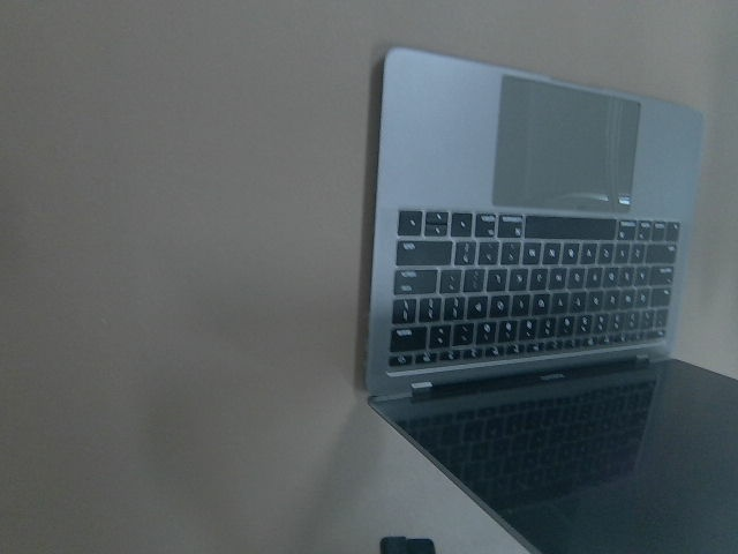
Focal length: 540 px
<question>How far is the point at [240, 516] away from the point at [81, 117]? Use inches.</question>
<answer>9.1 inches.</answer>
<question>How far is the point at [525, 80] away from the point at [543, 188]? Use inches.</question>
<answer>2.9 inches.</answer>
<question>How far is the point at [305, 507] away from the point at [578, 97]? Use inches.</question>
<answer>13.0 inches.</answer>
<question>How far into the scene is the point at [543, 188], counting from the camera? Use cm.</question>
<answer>37.2 centimetres.</answer>
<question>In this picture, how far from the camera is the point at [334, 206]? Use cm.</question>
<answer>31.1 centimetres.</answer>
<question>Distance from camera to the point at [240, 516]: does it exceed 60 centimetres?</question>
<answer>No.</answer>
